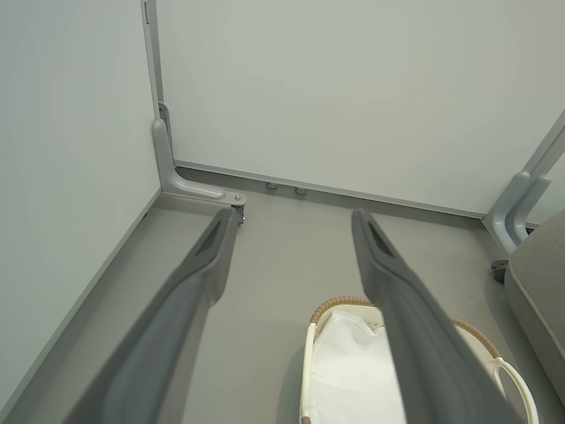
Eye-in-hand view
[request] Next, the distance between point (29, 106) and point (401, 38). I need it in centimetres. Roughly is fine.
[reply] 68 centimetres
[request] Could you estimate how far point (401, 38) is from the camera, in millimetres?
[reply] 621 millimetres
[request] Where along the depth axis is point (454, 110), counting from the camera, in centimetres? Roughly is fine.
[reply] 70 centimetres
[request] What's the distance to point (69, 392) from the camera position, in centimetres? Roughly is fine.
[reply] 44 centimetres
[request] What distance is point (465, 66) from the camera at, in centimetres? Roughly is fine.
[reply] 64 centimetres
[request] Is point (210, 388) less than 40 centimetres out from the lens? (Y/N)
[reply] N
